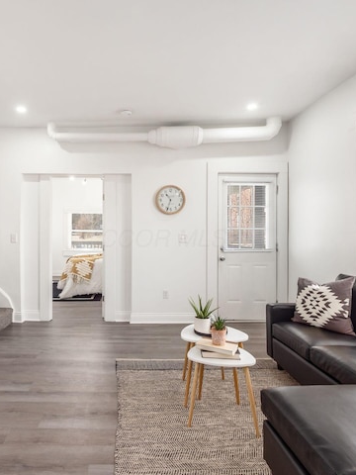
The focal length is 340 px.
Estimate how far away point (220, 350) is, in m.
2.088
